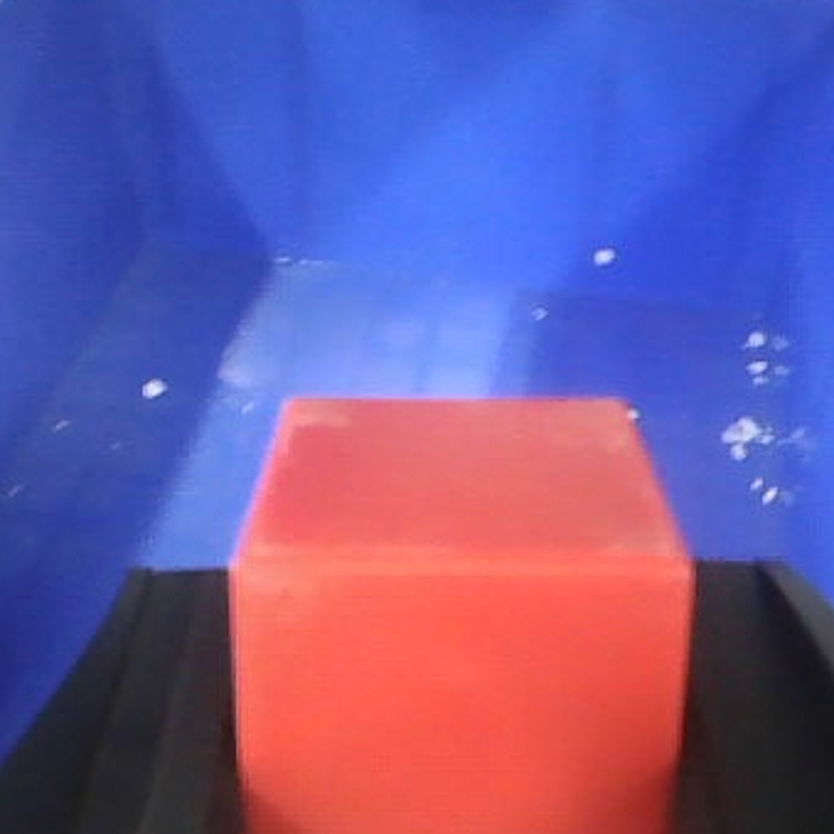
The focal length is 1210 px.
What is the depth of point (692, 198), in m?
0.545
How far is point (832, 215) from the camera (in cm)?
46.3
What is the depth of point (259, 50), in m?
0.529
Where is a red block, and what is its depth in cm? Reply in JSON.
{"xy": [463, 569], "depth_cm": 8.4}
